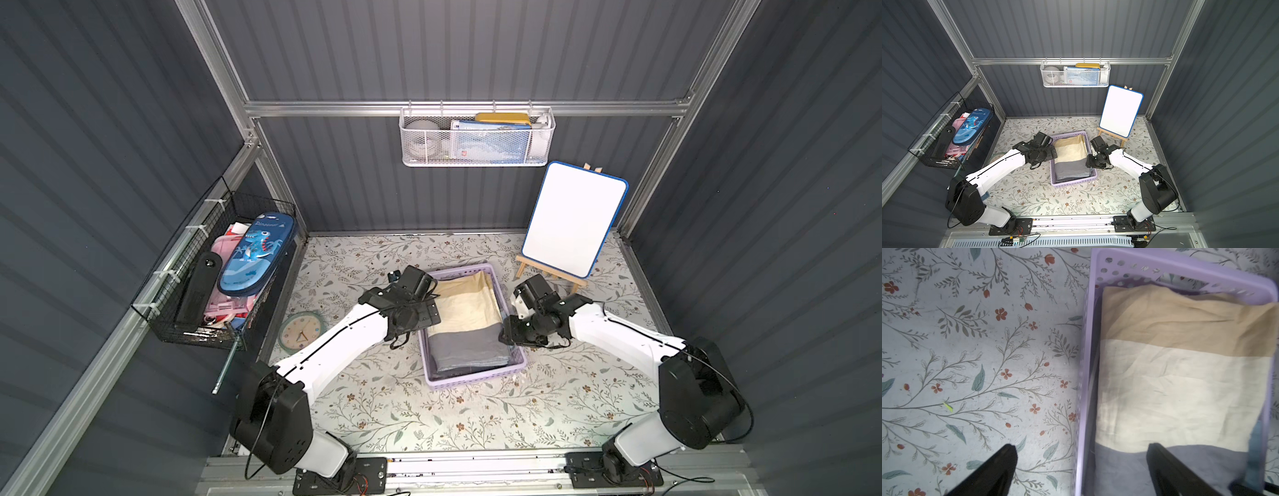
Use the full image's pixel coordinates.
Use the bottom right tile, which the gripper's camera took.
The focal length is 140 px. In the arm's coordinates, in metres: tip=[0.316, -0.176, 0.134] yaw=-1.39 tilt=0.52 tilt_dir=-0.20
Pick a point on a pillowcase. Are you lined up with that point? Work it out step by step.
Pillowcase: pixel (1182, 387)
Spot straight below the gripper: (1063, 407)
Offset right in the picture: about 0.114 m
Offset up in the picture: about 0.035 m
Picture right, in the arm's axes = (cos(yaw), sin(yaw)) = (cos(-1.39), sin(-1.39)) = (0.180, -0.984)
Picture up, in the arm's axes = (-sin(yaw), cos(yaw)) = (0.984, 0.180)
Move = offset right * picture right + offset up * picture up = 0.114 * (0.180, -0.984) + 0.035 * (0.984, 0.180) = (0.055, -0.106) m
Target = tip + move = (0.316, -0.176) + (0.055, -0.106) = (0.371, -0.282) m
Length of the move = sqrt(0.055^2 + (-0.106)^2) = 0.119 m
Lined up (within 0.02 m)? 0.119 >= 0.02, so no
